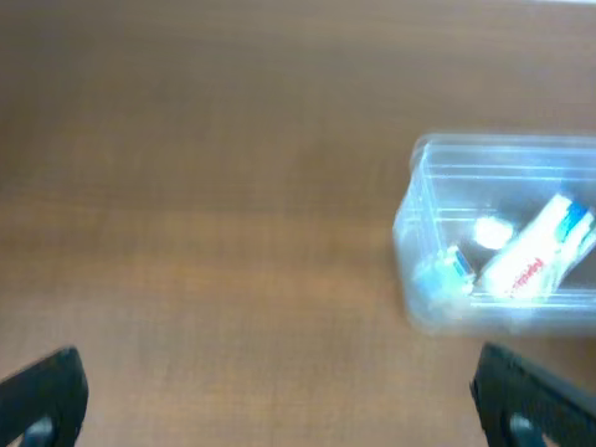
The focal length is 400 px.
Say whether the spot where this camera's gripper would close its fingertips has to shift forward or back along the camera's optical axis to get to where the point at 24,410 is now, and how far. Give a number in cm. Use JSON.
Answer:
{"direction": "back", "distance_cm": 2.4}

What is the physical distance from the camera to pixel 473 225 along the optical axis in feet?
1.302

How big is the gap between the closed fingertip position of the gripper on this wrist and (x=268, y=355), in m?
0.235

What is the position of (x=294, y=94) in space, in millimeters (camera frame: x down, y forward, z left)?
(-149, 468, 4)

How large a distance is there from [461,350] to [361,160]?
0.206 metres

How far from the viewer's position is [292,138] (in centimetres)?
43.4

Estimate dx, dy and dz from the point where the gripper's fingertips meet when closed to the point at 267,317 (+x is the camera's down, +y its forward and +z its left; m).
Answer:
(0.044, 0.239, 0.021)

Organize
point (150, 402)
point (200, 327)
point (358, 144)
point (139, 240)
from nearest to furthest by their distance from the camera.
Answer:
point (150, 402)
point (200, 327)
point (139, 240)
point (358, 144)

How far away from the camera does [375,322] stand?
0.341 metres

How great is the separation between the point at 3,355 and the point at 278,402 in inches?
8.44

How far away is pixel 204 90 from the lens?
45.9 centimetres

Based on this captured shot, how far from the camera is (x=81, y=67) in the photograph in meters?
0.462

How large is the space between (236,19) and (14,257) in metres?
0.392

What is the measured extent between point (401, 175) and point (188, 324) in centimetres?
25.6

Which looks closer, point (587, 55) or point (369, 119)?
point (369, 119)

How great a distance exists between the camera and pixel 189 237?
0.363 m

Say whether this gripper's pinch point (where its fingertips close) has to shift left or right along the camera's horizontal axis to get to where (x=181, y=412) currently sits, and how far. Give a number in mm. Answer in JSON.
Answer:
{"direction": "left", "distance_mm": 81}

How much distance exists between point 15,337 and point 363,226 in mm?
307

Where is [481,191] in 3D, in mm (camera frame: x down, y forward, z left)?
(-30, 383, -172)

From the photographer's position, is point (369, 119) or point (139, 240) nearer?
point (139, 240)

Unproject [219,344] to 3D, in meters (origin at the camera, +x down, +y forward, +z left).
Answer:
(0.096, 0.319, 0.063)

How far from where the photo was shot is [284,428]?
294 millimetres

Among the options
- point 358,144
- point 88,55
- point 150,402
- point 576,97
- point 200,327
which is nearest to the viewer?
point 150,402

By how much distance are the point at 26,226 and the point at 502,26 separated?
2.097 feet

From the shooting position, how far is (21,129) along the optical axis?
1.340ft

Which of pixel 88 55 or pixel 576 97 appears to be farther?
pixel 576 97

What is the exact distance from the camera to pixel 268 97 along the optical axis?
46.2 cm
